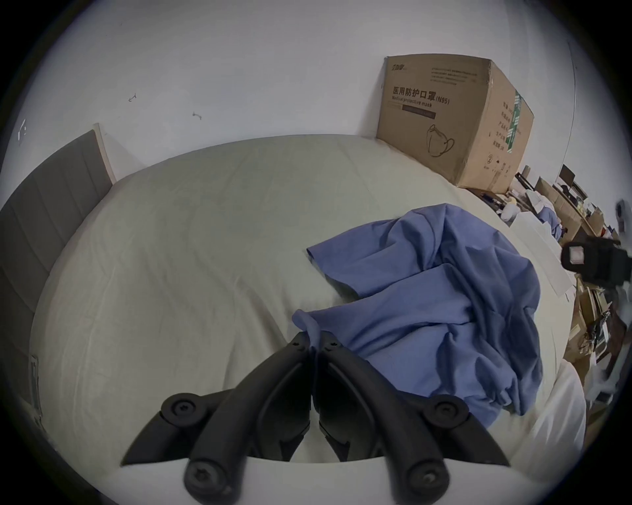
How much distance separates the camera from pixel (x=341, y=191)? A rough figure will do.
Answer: Looks like 38 cm.
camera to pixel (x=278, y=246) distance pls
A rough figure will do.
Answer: It's 26 cm away.
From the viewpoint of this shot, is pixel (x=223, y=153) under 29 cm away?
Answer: nope
